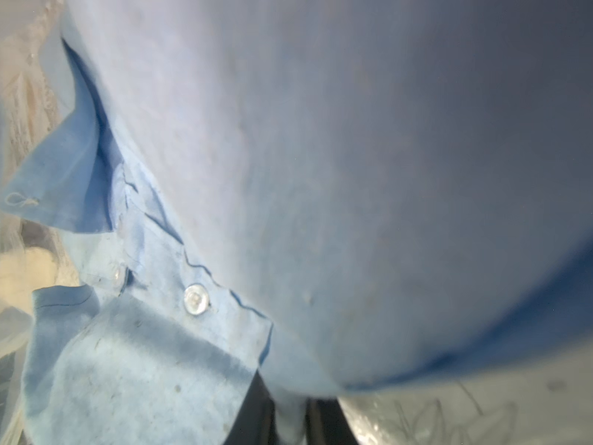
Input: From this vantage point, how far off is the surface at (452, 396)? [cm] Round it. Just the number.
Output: 8
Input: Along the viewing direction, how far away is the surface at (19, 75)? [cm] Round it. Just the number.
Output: 27
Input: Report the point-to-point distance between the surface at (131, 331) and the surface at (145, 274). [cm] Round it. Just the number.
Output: 3
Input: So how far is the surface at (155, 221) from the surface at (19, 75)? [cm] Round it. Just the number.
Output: 32
